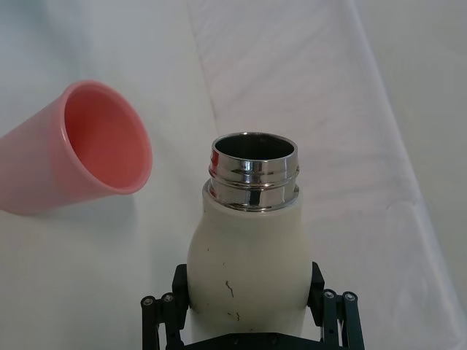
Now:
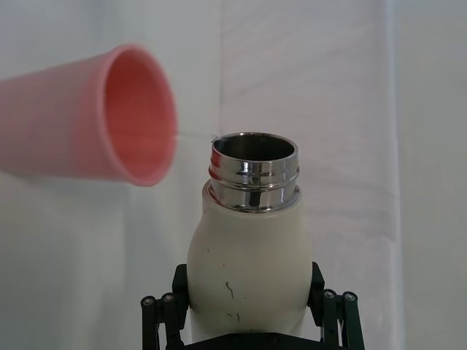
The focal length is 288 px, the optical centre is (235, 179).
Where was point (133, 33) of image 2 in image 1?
[109, 75]
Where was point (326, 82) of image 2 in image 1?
[306, 69]
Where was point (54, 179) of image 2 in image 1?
[61, 211]
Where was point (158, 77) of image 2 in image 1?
[119, 102]
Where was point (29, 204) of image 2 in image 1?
[43, 235]
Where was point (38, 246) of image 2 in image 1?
[58, 270]
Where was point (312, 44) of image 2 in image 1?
[283, 39]
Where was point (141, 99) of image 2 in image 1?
[112, 124]
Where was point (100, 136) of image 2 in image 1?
[69, 157]
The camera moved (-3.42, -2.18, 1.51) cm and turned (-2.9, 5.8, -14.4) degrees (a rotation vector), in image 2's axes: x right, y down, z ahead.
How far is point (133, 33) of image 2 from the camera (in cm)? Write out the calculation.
Match in image 1: (109, 75)
Lens distortion: small
With the camera's turn undone = (109, 75) rotated by (2.9, -5.8, 14.4) degrees = (104, 19)
Disparity in x = 104 - 133 = -29 px
Pixels from centre = 104 - 235 = -131 px
Depth = (focal length * move right - pixels from centre * move ahead) / disparity = (288 * (-3.42) - (-131) * 1.51) / (-29) = (-984.96 - (-197.81)) / (-29) = -787.15 / (-29) = 27.1 cm
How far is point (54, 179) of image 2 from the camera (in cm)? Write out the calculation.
Match in image 1: (61, 211)
Lens distortion: small
With the camera's turn undone = (61, 211) rotated by (2.9, -5.8, 14.4) degrees = (18, 147)
Disparity in x = 18 - 54 = -36 px
Pixels from centre = 18 - 235 = -217 px
Depth = (focal length * move right - pixels from centre * move ahead) / disparity = (288 * (-3.42) - (-217) * 1.51) / (-36) = (-984.96 - (-327.67)) / (-36) = -657.29 / (-36) = 18.3 cm
